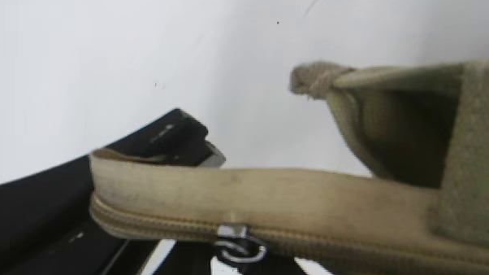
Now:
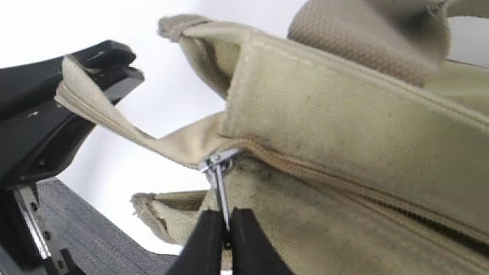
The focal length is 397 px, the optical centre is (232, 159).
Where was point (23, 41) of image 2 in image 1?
[18, 152]
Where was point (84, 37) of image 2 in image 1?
[91, 136]
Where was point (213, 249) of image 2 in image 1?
on the gripper
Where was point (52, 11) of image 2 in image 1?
[51, 114]
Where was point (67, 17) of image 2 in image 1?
[68, 118]
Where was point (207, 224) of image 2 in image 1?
on the gripper
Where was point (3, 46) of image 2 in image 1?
out of view
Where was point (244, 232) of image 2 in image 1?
on the gripper
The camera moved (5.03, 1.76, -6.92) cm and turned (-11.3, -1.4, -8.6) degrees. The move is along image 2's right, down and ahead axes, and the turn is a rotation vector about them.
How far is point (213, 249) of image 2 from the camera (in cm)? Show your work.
Match in image 1: it moves with the camera, so can't triangulate
Depth ≈ 9.3 cm
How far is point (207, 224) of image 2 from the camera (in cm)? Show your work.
Match in image 1: it moves with the camera, so can't triangulate
Depth ≈ 10.6 cm
